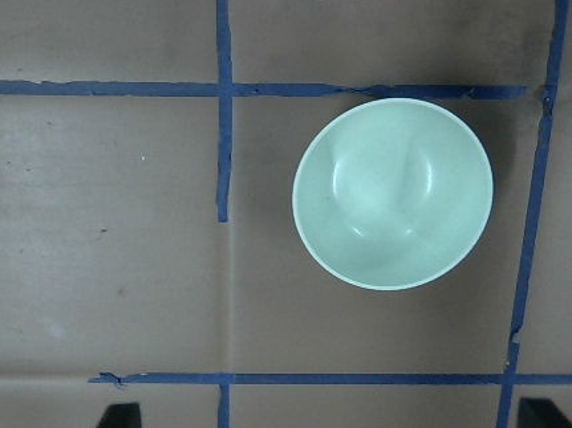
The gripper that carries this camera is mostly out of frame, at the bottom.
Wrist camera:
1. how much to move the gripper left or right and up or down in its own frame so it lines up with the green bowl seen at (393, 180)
It's 7.2 centimeters right and 3.9 centimeters up in the gripper's frame.
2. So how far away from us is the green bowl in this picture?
Estimated at 46.3 centimeters.
